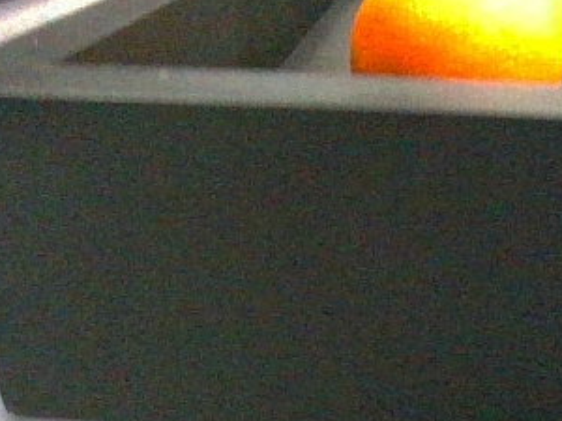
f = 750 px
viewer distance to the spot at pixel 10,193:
19.2cm
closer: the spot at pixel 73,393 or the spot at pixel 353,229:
the spot at pixel 353,229
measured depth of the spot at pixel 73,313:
20.3cm
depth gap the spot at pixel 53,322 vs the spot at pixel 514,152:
4.1cm
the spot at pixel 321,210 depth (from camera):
17.8cm
